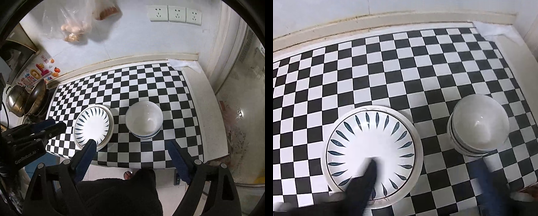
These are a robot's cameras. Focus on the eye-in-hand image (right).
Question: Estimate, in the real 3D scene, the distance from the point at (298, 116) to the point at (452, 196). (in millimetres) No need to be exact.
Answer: Approx. 442 mm.

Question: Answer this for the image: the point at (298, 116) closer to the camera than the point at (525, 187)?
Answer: No.

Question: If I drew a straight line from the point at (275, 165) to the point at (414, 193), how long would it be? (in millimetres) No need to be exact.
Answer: Approx. 369 mm.

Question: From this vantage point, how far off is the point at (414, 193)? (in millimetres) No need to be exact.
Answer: Approx. 375 mm.

